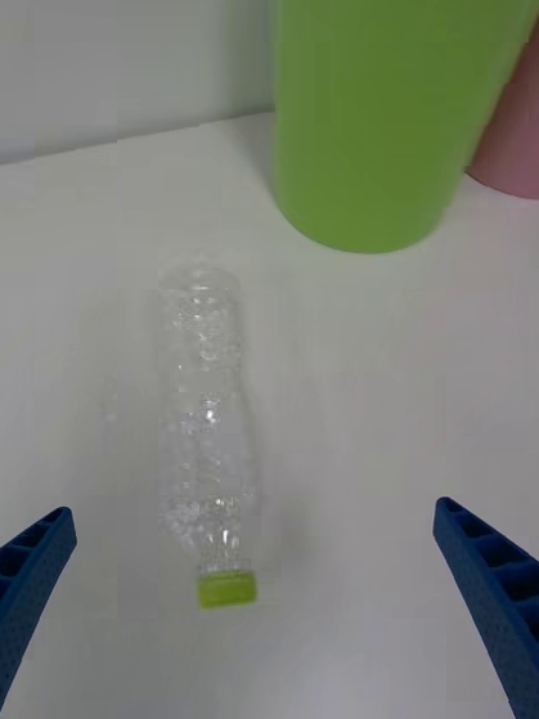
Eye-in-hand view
Q1. Depth estimate for the spot at (152, 549), please.
A1. ~11.2 inches

Q2. Depth estimate for the spot at (85, 26), please.
A2. ~14.9 inches

Q3. Depth estimate for the spot at (344, 367), please.
A3. ~13.9 inches

Q4. Depth estimate for the spot at (180, 412), please.
A4. ~13.2 inches

Q5. Depth estimate for the spot at (98, 188), please.
A5. ~17.4 inches

Q6. Depth estimate for the spot at (494, 440), please.
A6. ~12.7 inches

Q7. From this vantage point, how far off is the spot at (293, 494)?
A7. ~11.9 inches

